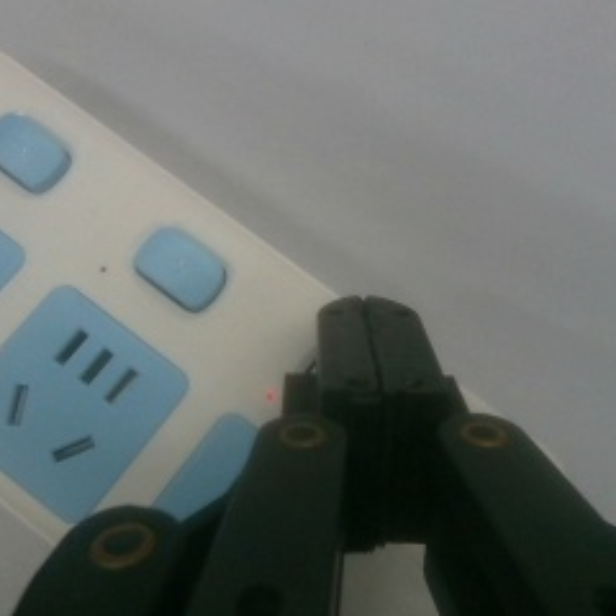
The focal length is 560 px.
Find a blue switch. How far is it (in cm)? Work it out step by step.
Position in the image: (24, 147)
Edge pixels: (8, 173), (44, 129)
Apparent size = sqrt((44 - 8)^2 + (173 - 129)^2) = 57 px
True size: about 1.2 cm
Distance from the camera = focal length * true size / apparent size = 560 * 1.2 / 57 = 11.8 cm
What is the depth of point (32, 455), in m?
0.102
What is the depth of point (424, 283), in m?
0.147
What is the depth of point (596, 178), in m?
0.158
